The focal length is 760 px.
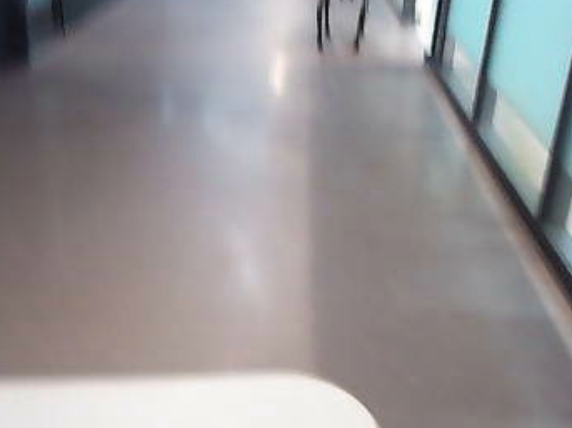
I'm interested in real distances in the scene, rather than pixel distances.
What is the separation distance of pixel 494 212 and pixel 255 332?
3.230 ft

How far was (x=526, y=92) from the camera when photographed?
2395 mm

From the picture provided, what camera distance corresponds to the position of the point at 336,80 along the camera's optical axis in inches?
136.02

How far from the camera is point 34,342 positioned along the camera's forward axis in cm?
158.3

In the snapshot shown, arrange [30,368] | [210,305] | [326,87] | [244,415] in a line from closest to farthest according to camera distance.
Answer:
[244,415]
[30,368]
[210,305]
[326,87]

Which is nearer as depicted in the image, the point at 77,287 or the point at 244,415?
the point at 244,415

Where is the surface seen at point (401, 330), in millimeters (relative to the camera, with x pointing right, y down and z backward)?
(259, 263, -1705)

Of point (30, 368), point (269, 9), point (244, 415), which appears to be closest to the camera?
point (244, 415)

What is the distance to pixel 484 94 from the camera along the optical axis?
113.32 inches

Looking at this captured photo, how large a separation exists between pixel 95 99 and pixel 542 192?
179.6cm

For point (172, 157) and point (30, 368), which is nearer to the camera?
point (30, 368)

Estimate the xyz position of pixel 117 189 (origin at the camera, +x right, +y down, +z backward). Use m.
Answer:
(-0.516, -0.077, -2.312)

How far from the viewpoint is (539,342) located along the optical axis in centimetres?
169.8

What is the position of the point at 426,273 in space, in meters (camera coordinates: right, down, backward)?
(0.358, 0.154, -1.945)

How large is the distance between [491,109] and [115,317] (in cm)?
176.0

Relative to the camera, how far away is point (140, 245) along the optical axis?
1.999 metres

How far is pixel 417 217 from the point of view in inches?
88.75

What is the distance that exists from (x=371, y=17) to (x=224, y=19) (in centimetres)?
93.4

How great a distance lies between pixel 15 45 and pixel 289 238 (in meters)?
1.917

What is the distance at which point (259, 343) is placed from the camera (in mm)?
1624

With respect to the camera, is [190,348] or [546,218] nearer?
[190,348]

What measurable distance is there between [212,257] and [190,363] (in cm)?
46.5

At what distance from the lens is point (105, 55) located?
3.644 m
